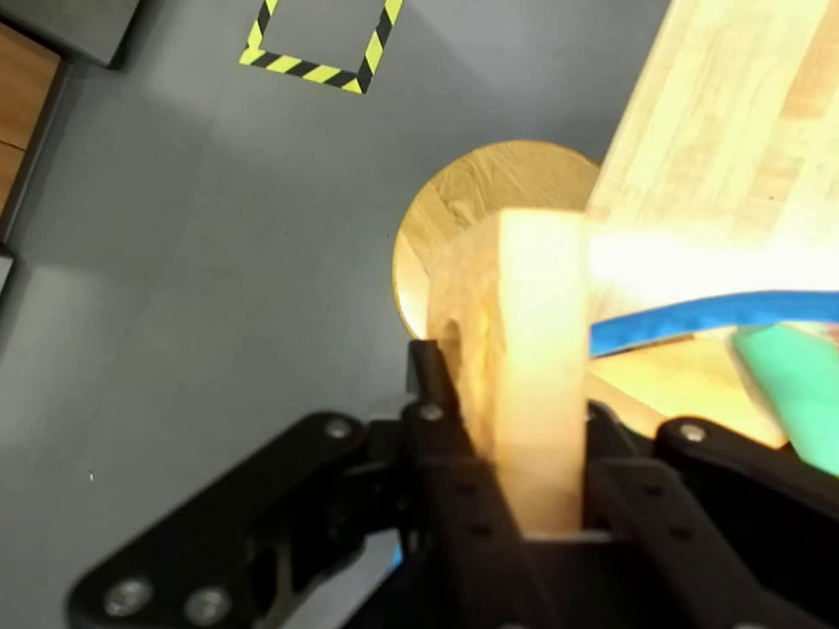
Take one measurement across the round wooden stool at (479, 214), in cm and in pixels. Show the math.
Actual span ≈ 30.3 cm
Endpoints: (393, 284), (564, 147)
Span in pixels = sqrt((564 - 393)^2 + (284 - 147)^2) = 219 px
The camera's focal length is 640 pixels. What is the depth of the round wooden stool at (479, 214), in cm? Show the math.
Depth = focal length * actual span / span in pixels = 640 * 30.3 / 219 = 88.5 cm
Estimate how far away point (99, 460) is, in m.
2.10
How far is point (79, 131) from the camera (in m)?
2.32
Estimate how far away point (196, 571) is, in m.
0.08
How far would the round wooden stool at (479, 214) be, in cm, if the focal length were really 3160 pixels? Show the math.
Depth = focal length * actual span / span in pixels = 3160 * 30.3 / 219 = 437.2 cm
